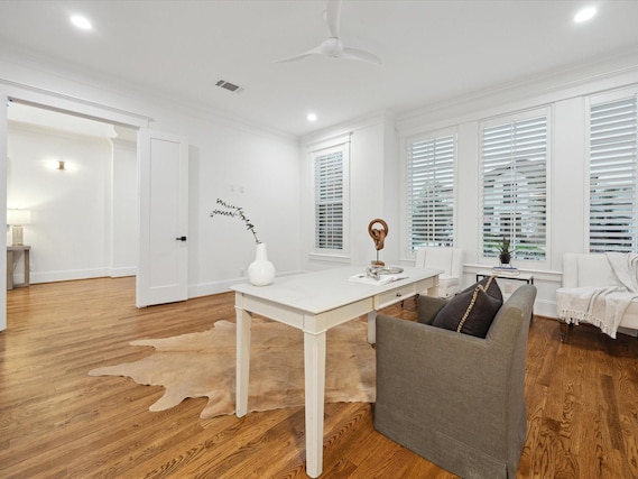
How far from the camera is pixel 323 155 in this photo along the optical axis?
18.6 feet

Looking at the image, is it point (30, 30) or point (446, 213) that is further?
point (446, 213)

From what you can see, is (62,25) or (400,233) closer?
(62,25)

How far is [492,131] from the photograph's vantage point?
154 inches

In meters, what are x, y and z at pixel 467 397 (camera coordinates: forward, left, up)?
(1.23, -0.63, -0.67)

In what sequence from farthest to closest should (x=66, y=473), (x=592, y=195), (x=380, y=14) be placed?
1. (x=592, y=195)
2. (x=380, y=14)
3. (x=66, y=473)

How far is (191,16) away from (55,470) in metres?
3.34

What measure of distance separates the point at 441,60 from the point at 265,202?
140 inches

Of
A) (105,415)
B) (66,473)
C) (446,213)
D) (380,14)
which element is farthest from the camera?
(446,213)

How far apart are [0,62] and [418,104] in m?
5.03

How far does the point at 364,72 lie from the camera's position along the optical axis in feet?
11.7

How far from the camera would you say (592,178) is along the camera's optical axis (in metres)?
3.24

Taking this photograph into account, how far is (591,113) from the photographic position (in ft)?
10.7

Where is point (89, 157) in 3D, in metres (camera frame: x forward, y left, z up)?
(6.21, 4.82, 1.72)

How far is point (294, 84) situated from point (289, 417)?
3804 mm

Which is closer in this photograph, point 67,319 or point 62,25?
point 62,25

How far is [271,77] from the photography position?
3736 mm

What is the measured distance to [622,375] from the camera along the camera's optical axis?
2.16 meters

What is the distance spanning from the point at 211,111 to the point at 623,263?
5.62 meters

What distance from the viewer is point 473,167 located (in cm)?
405

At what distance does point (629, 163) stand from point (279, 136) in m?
5.00

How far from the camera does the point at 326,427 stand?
1.63 metres

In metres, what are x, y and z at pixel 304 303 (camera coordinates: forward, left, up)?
(1.34, 0.07, -0.29)
